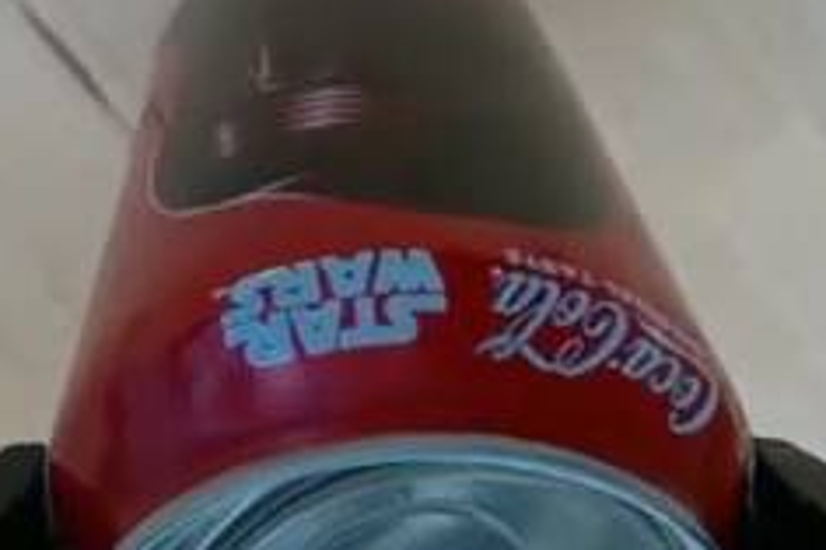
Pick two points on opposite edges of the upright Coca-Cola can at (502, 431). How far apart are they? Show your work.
Real span ≈ 5.7 cm
Edges: (87, 320), (746, 497)
Span in pixels = √((746 - 87)² + (497 - 320)²) = 682 px
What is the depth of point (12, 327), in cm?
23.3
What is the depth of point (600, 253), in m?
0.094
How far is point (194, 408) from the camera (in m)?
0.086
